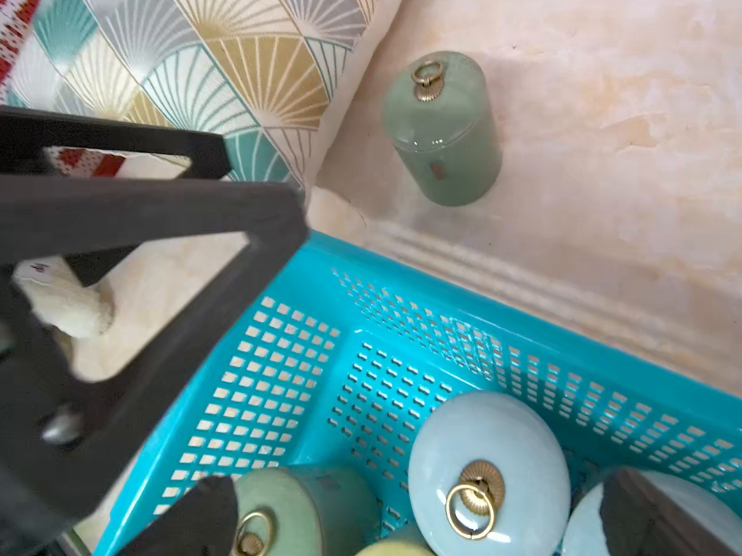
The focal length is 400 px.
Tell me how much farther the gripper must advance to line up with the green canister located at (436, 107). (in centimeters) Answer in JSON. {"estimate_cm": 24.0}
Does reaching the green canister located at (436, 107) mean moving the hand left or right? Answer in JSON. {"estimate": "right"}
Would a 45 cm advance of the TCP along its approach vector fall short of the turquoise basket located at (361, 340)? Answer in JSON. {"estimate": false}
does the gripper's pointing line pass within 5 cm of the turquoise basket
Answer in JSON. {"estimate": false}
